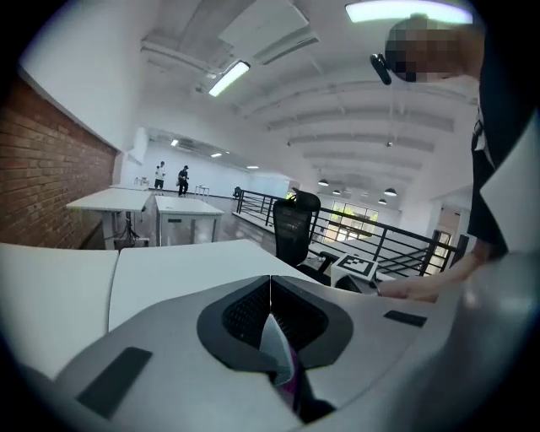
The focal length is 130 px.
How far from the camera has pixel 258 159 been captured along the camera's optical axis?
14.519 feet

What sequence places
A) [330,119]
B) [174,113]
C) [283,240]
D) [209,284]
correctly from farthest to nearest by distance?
[330,119]
[174,113]
[283,240]
[209,284]

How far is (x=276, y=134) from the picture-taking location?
4645 mm

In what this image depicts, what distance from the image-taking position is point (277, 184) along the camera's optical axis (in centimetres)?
547.7

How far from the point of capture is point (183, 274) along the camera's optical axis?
332 millimetres

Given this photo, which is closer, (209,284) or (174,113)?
(209,284)

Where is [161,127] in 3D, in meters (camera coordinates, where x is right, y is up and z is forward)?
(-2.553, 2.091, 2.152)

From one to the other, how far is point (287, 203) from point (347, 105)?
337.3 cm

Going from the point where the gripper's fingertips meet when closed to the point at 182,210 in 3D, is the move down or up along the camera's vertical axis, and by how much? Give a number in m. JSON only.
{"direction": "up", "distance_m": 0.093}

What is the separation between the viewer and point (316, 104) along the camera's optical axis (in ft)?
8.296

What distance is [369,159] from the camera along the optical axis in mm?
4117

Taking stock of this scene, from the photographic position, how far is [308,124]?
11.171ft

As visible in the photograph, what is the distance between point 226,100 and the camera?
273.3 cm

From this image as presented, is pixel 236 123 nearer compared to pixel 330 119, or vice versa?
pixel 330 119

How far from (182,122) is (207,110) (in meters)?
0.787

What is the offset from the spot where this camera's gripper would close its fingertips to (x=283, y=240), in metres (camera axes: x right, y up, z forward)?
(0.100, -0.134, 0.834)

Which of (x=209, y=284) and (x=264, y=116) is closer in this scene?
(x=209, y=284)

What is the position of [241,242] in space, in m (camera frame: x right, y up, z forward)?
(-0.148, -0.151, 0.686)

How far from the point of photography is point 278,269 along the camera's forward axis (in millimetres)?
509

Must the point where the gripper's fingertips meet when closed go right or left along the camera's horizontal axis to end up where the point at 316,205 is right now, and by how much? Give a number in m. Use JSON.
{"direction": "right", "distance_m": 0.410}

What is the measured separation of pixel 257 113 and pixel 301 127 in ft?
5.355

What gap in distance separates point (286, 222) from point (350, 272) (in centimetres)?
80.6

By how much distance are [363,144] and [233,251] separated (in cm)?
541.5

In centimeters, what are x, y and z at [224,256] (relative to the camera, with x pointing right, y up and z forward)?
(-18.2, -17.4, 50.3)

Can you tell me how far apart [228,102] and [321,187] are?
5.111 metres

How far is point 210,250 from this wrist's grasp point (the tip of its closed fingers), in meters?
0.494

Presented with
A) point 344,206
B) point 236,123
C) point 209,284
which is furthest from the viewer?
point 344,206
